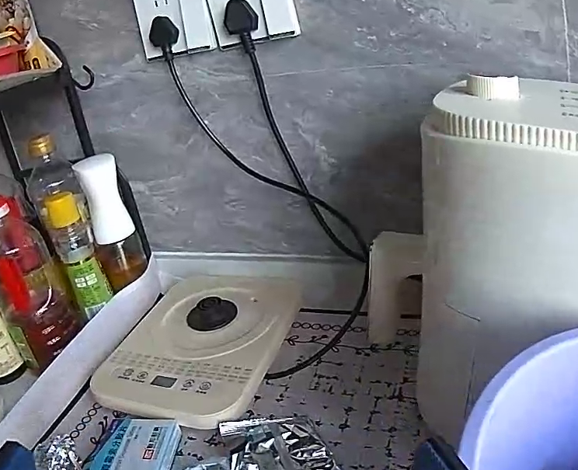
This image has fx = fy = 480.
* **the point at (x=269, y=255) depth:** 576 mm
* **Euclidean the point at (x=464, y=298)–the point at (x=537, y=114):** 120 mm
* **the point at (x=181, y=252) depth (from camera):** 617 mm
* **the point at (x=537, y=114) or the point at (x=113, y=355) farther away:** the point at (x=113, y=355)
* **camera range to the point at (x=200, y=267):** 606 mm
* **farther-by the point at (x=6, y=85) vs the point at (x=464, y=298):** 145 mm
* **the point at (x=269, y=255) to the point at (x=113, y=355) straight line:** 218 mm
